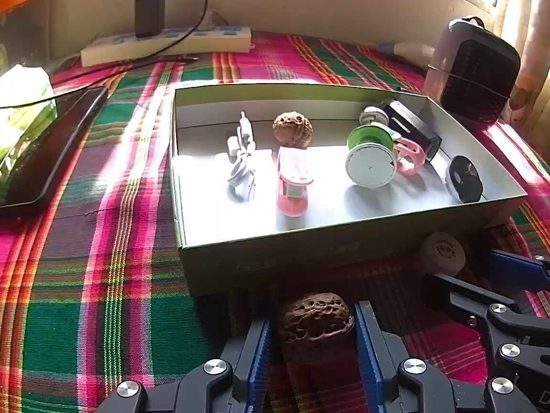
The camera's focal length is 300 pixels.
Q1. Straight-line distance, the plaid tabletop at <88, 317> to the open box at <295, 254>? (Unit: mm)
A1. 105 mm

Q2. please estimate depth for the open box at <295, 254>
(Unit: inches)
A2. 5.1 in

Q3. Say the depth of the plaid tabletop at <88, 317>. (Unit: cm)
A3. 10.6 cm

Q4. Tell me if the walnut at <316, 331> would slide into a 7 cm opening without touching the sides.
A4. yes

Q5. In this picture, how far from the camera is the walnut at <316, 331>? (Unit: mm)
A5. 106 mm

